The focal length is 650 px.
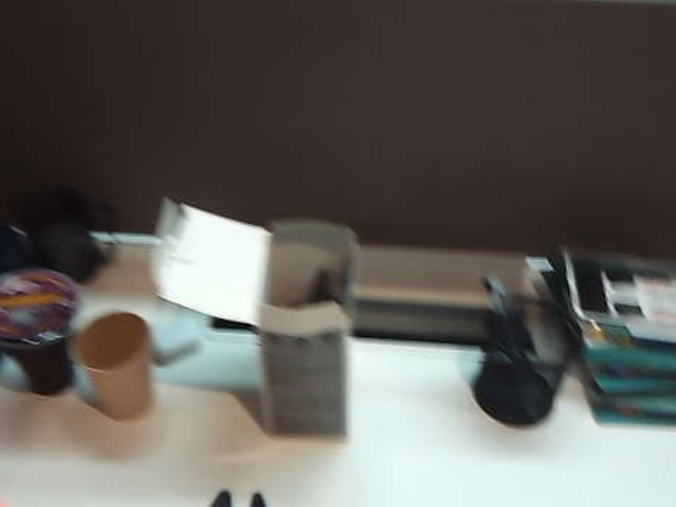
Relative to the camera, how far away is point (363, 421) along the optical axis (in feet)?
2.196

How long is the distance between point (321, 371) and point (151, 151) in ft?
1.125

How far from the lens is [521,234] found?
0.791 meters

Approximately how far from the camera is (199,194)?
0.783 meters

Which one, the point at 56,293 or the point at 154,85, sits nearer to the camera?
the point at 56,293

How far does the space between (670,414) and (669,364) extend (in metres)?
0.051

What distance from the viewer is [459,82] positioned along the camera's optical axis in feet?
2.172

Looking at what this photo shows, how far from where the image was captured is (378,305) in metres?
0.797

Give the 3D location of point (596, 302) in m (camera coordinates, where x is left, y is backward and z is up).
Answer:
(-0.272, -0.709, -0.052)

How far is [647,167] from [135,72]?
55.0 cm

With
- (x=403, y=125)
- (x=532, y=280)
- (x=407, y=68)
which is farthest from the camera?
(x=532, y=280)

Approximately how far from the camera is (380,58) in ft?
2.134

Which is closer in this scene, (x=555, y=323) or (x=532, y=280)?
(x=555, y=323)

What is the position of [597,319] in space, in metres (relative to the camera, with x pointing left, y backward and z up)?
(-0.268, -0.695, -0.069)

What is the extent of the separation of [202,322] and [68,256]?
0.593 ft

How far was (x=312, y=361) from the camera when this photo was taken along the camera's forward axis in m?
0.566

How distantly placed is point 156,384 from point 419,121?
397 mm

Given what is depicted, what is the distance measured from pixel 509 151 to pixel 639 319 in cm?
21.9

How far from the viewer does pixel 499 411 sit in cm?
67.3

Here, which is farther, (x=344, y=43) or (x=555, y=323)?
(x=555, y=323)

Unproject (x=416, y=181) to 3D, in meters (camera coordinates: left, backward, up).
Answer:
(-0.089, -0.747, 0.082)

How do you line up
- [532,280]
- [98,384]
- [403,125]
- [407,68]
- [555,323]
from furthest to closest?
[532,280], [555,323], [403,125], [407,68], [98,384]

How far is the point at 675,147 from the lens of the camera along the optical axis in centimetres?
69.8
